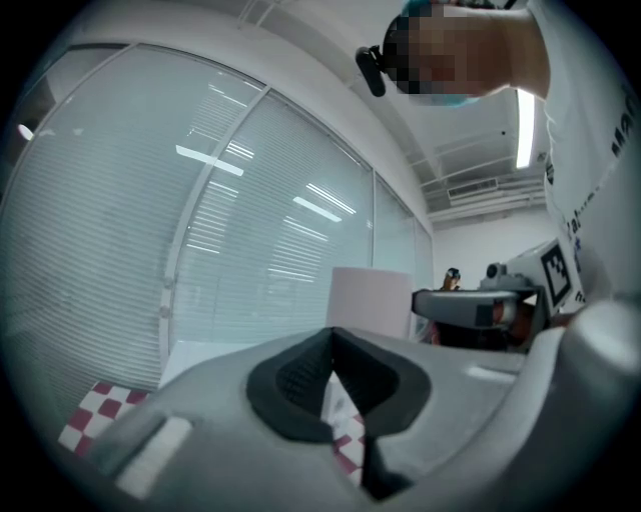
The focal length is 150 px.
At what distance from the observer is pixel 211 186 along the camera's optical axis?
0.57m

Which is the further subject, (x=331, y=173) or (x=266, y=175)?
(x=331, y=173)

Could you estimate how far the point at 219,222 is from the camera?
1.955ft

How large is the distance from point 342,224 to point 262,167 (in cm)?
63.6

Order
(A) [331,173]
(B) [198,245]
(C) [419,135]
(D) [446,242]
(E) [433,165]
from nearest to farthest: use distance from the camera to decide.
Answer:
(B) [198,245], (A) [331,173], (C) [419,135], (E) [433,165], (D) [446,242]

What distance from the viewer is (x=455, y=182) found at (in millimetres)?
2326

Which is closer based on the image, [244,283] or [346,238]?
[244,283]

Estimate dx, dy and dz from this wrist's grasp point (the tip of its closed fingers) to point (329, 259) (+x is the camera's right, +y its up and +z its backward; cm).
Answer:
(3.8, 2.2, -86.1)

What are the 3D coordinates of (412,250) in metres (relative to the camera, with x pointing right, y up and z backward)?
(1.263, 0.058, -1.933)

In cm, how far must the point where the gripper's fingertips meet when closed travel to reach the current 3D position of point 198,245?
68.3

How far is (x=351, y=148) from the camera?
1237mm

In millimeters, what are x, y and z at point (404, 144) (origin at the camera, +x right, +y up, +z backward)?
(1441, 1939, -2110)

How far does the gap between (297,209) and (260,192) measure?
23.0cm

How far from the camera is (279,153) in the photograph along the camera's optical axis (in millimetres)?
805

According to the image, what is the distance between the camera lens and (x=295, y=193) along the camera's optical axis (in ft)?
2.81

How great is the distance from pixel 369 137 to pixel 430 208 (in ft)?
7.64

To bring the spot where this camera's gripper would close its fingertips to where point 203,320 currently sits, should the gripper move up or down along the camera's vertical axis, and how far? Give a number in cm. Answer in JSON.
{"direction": "down", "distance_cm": 22.7}

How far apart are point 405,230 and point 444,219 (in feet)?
5.66

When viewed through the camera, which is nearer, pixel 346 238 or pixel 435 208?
pixel 346 238

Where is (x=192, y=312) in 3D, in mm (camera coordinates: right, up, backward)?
(-535, -241, -492)

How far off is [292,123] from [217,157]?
2.067 feet

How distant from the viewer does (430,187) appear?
2.70 m

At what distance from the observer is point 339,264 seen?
101.8 cm

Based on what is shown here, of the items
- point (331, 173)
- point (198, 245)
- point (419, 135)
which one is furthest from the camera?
point (419, 135)

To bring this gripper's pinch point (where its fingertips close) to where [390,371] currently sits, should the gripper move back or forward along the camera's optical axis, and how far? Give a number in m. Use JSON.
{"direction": "back", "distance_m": 0.054}

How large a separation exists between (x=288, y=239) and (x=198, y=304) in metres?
0.53

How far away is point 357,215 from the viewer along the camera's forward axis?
3.922 feet
